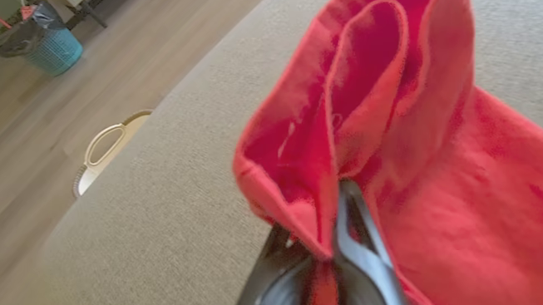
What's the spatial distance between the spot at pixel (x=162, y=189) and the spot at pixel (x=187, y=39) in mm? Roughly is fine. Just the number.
1254
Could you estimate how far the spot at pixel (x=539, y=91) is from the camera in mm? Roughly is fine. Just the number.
202
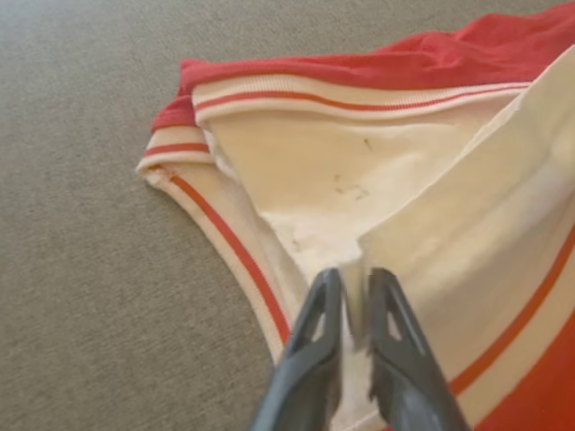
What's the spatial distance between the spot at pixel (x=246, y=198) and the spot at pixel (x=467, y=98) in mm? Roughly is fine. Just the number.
84
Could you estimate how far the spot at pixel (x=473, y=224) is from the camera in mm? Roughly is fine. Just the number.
123
